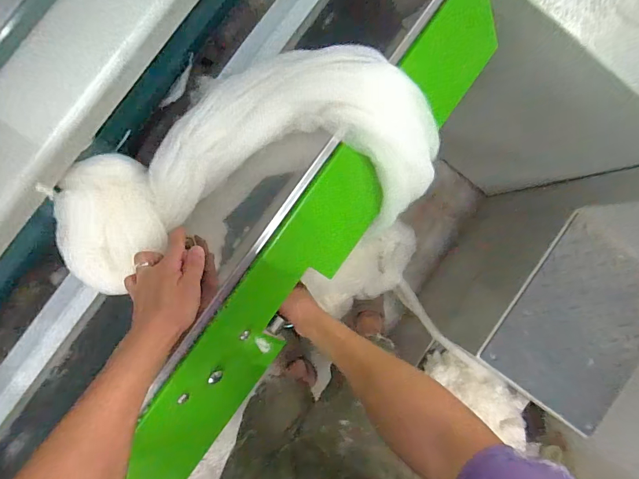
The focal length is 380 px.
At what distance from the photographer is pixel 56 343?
569 millimetres

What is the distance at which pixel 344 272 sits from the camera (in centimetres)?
115.6

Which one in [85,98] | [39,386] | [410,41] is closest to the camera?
[85,98]

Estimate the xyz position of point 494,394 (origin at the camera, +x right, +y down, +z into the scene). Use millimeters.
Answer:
(421, 374, 916)

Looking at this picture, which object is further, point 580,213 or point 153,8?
point 580,213

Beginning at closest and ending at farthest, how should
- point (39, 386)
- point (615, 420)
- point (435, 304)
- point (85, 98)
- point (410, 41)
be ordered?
point (85, 98), point (410, 41), point (39, 386), point (615, 420), point (435, 304)

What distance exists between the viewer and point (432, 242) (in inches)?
51.95

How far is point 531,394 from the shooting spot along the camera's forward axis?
0.861 m

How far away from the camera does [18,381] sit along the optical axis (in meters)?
0.565

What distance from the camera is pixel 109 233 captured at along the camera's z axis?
1.588 feet

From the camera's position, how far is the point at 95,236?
0.477m

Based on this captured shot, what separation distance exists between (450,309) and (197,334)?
1055mm

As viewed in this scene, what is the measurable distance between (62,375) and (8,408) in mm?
84

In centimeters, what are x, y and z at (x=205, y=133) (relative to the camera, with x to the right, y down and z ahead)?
(-14.8, -13.7, 49.6)

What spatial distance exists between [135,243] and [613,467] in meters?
1.242

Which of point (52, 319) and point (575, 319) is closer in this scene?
point (52, 319)

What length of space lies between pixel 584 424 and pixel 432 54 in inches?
34.62

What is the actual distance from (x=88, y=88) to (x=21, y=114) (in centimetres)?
7.2

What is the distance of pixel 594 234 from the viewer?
839 mm

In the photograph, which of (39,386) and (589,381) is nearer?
(39,386)

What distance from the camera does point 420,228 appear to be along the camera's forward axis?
1.338 meters

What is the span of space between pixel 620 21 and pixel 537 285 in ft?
1.671

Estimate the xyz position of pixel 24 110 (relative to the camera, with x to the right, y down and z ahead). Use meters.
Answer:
(-0.304, -0.133, 0.393)
